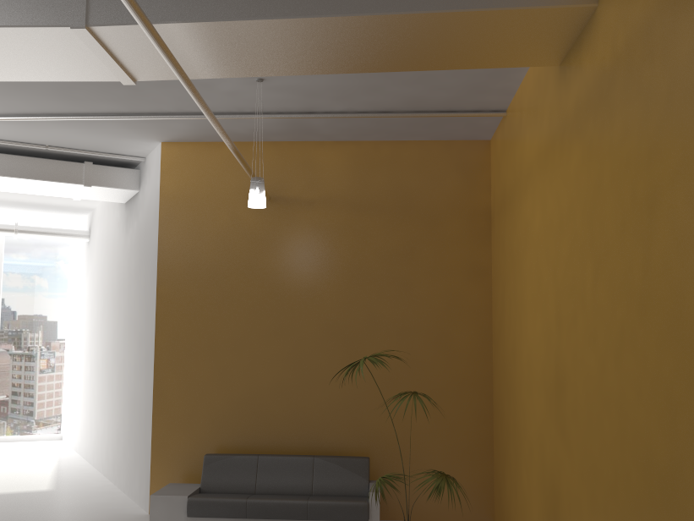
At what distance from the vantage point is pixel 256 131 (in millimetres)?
8824

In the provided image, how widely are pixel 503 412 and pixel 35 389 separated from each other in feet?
37.2

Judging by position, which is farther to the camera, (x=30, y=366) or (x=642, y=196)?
(x=30, y=366)

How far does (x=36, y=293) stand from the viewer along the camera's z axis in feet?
52.2

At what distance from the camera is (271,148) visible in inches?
363

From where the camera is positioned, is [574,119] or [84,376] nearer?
[574,119]

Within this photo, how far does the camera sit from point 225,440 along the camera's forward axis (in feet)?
28.9

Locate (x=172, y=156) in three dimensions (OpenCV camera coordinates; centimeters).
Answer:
(-217, -128, 926)

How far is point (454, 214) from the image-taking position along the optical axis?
9.03 m

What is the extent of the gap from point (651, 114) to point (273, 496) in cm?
571

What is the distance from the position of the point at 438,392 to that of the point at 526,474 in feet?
6.88

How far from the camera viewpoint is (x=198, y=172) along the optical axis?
9.22 meters

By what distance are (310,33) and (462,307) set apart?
4.66m

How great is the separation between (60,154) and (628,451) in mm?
8249

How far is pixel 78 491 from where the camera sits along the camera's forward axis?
10063mm

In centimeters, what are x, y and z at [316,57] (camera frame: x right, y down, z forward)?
(-22, -147, 544)

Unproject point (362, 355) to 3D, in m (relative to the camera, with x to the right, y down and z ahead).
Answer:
(0.18, 1.13, 8.86)

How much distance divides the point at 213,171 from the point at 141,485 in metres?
3.98

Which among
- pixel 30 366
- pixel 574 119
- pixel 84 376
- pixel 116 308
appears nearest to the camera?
pixel 574 119

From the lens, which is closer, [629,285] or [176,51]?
[629,285]

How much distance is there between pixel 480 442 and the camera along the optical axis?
342 inches

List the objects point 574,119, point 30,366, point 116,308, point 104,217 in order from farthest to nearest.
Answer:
point 30,366 > point 104,217 > point 116,308 > point 574,119

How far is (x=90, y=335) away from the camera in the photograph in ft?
43.7
